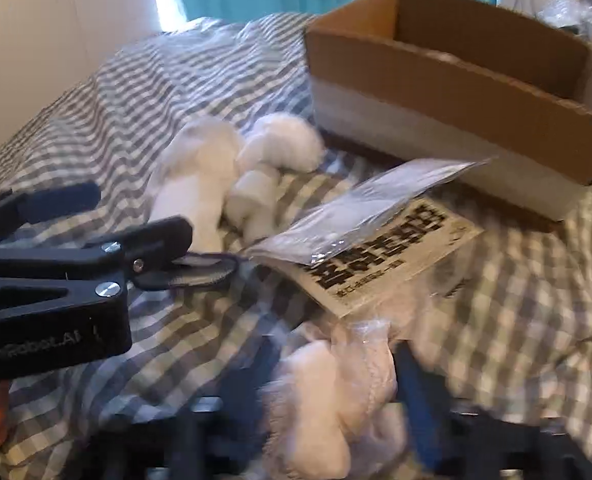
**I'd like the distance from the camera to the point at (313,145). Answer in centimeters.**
21.0 cm or so.

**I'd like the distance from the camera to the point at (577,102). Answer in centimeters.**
18.1 cm or so.

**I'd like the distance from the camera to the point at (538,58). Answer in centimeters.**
20.8 cm or so.

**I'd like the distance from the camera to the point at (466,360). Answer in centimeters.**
12.9 cm or so.

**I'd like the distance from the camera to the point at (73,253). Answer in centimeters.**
8.5 cm or so.

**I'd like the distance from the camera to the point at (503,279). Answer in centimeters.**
14.9 cm or so.

